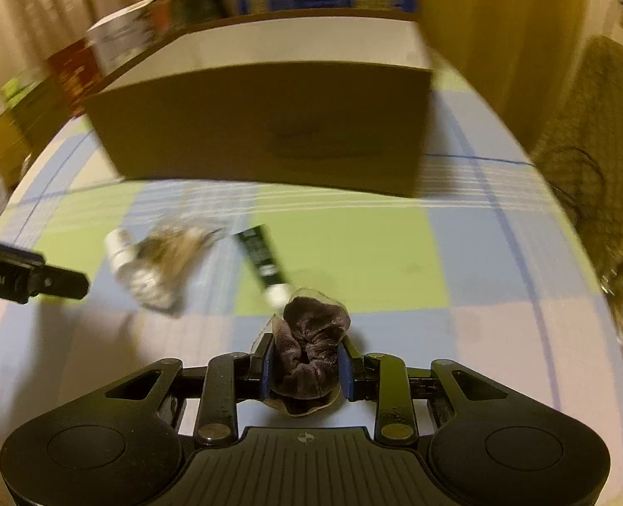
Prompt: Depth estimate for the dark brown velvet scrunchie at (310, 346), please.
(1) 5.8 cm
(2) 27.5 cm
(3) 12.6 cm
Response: (3) 12.6 cm

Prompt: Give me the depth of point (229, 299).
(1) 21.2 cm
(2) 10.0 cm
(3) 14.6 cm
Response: (1) 21.2 cm

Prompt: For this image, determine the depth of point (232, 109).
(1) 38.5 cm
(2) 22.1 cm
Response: (2) 22.1 cm

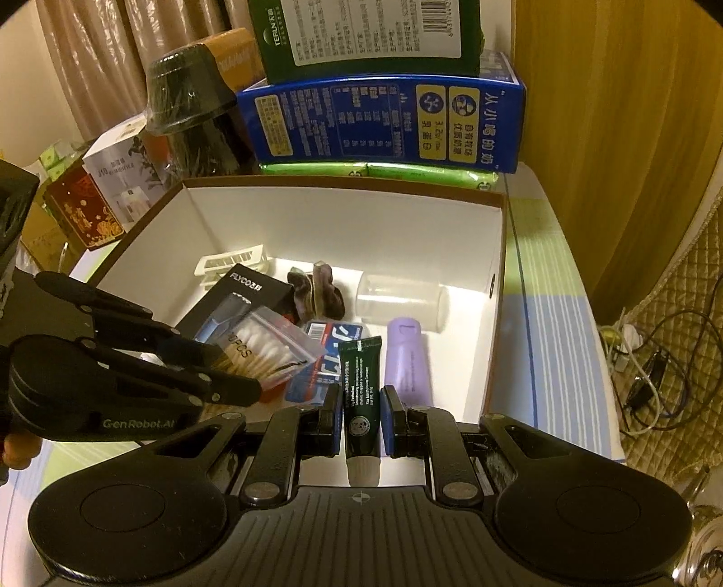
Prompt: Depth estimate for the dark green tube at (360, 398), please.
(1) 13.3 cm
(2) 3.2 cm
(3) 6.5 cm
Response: (1) 13.3 cm

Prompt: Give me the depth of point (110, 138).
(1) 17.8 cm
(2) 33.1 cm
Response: (2) 33.1 cm

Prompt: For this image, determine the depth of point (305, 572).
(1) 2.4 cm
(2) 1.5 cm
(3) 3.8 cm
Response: (3) 3.8 cm

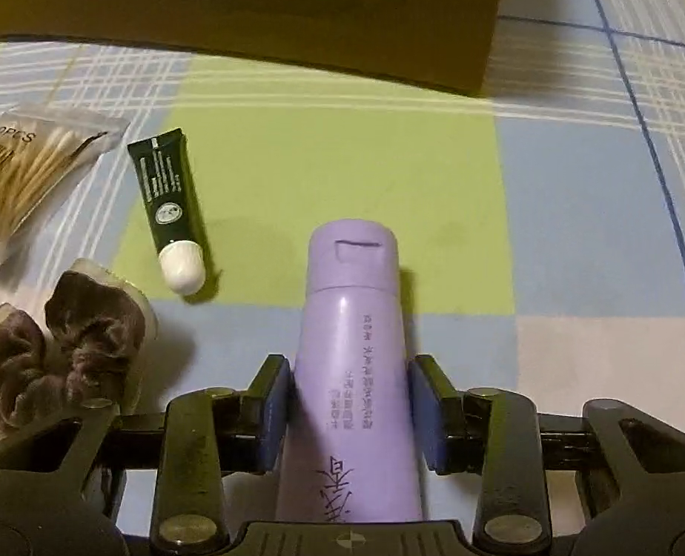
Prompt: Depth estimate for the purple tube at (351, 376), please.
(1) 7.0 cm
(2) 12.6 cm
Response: (2) 12.6 cm

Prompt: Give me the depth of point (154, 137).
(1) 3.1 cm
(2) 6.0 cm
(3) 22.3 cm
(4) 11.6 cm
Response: (3) 22.3 cm

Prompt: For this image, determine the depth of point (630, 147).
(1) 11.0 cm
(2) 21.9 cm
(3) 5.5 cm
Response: (2) 21.9 cm

